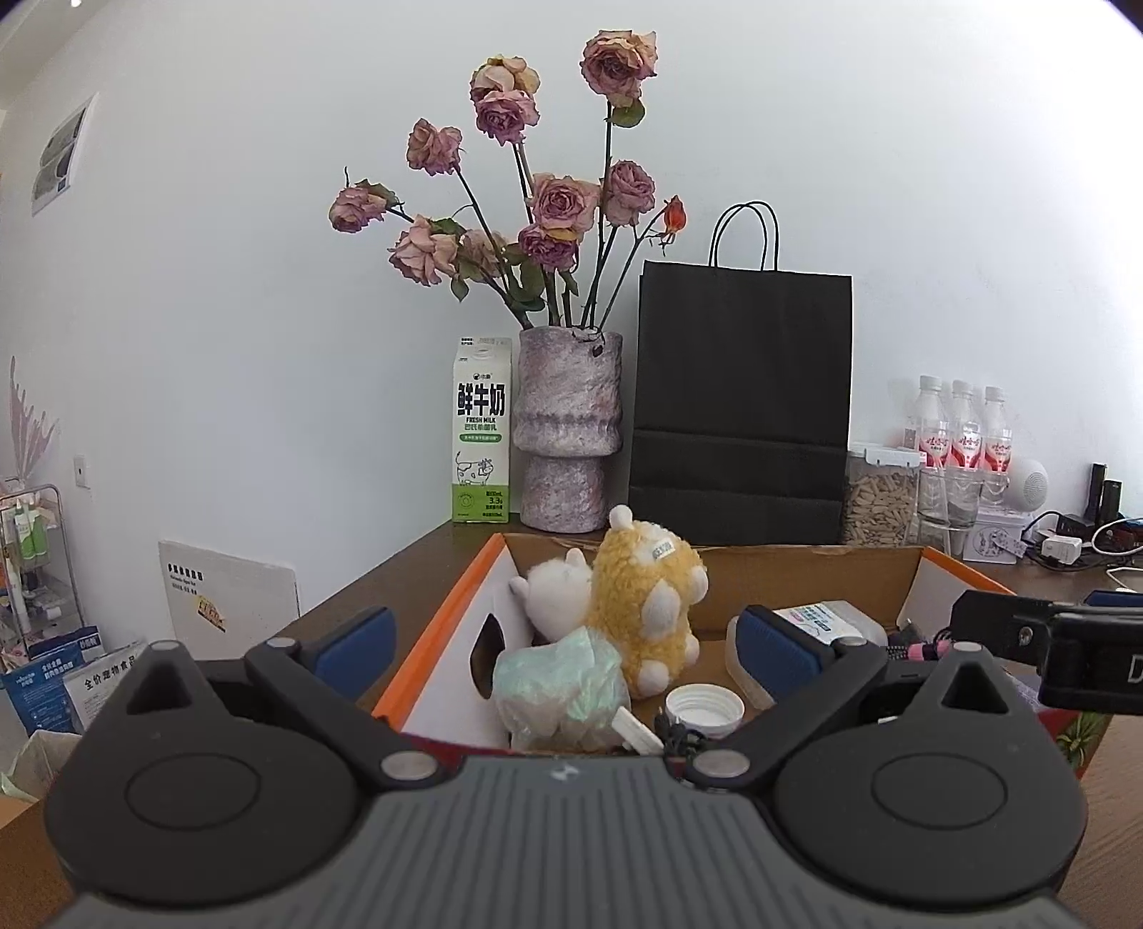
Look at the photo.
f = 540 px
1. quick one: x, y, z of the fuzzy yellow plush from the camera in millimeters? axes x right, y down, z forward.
[39, 46, 250]
